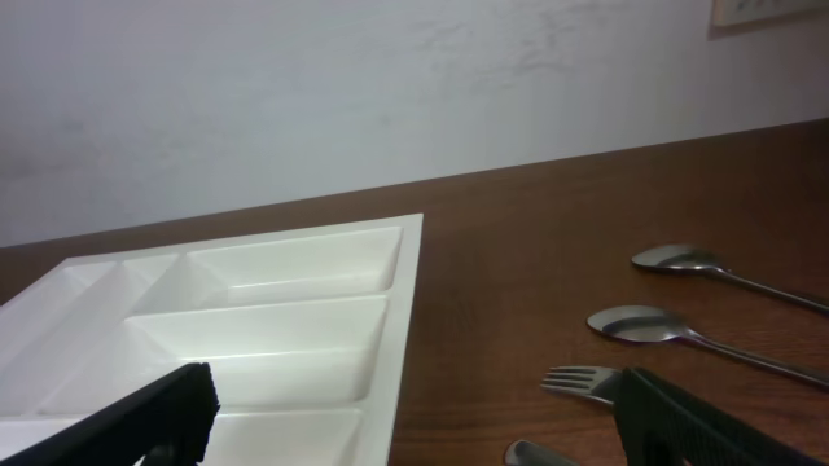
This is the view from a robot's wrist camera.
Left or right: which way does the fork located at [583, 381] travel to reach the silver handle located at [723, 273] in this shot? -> Right
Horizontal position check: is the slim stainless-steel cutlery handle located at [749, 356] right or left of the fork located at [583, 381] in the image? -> Right
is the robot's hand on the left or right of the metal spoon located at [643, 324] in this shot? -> Left
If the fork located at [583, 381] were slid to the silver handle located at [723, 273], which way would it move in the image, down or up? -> Up
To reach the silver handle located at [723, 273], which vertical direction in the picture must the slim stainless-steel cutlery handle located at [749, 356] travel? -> Up
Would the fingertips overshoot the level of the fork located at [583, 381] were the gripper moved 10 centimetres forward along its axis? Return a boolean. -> False
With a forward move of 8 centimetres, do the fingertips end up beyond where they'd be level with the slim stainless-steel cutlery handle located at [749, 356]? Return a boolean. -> False
